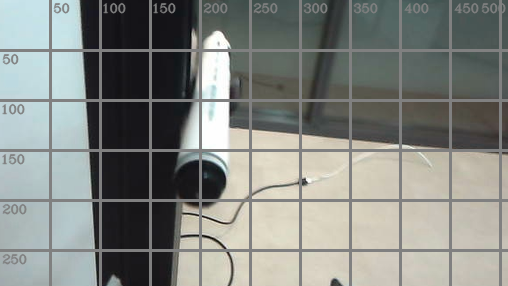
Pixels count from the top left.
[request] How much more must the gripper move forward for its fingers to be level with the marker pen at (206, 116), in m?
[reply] 0.053 m.
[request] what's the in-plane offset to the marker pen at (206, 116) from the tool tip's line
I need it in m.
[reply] Left 0.011 m / up 0.016 m.
